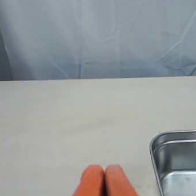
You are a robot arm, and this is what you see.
> How far forward must the end effector still travel before its fingertips draw even with the box near (159,144)?
A. 4.3 in
B. 9.1 in
B
> Left or right of the claw is the box near (159,144)?
A. right
B. left
A
